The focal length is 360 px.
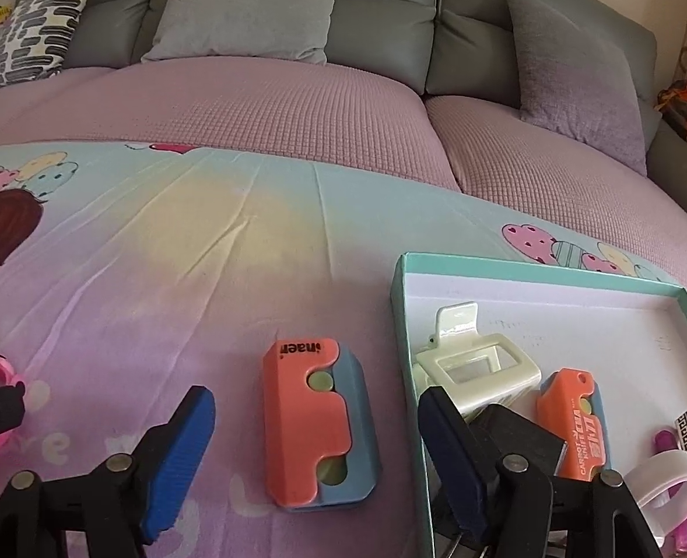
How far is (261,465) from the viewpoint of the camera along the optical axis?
12.5cm

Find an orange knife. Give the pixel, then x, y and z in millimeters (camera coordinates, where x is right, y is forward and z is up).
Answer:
(577,420), at (109, 130, -62)

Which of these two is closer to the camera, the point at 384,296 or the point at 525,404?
the point at 525,404

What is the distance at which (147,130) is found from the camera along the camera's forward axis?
0.350 meters

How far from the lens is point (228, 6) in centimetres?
55.9

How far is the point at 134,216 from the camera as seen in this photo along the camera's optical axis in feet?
0.704

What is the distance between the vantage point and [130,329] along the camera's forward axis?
15.6 cm

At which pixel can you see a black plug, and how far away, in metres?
(519,436), 0.115 metres

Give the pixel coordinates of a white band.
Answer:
(664, 482)

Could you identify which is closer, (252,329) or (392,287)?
(252,329)

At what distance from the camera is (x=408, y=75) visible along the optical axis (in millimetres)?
755

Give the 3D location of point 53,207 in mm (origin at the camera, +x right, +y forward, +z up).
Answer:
(-223, 208, 60)

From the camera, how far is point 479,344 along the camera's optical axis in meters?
0.152

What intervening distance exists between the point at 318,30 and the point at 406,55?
0.229 m

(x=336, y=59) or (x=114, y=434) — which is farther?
(x=336, y=59)

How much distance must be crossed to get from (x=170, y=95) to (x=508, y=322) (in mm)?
496

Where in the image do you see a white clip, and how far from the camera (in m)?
[472, 365], 0.141 m

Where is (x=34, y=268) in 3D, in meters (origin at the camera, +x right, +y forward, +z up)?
(-0.195, 0.165, 0.010)

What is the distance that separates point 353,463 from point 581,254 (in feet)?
0.908

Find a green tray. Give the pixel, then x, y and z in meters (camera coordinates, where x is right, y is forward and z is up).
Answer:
(539,269), at (0.121, 0.197, 0.007)

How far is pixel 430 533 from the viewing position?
0.093 metres

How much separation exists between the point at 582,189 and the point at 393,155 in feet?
0.909
